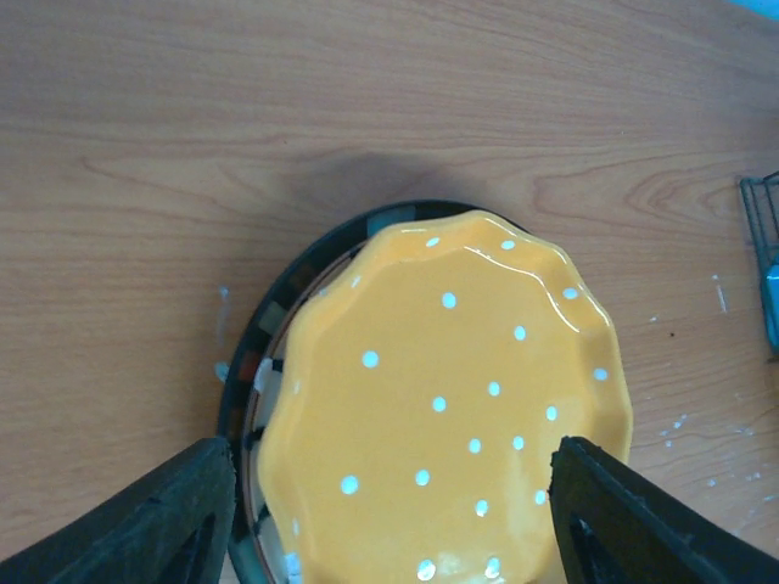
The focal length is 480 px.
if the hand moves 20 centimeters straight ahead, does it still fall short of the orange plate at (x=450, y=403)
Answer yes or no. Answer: no
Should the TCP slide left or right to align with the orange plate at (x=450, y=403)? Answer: For the orange plate at (x=450, y=403), it's right.
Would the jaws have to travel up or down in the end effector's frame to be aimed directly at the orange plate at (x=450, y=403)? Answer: The gripper should go down.
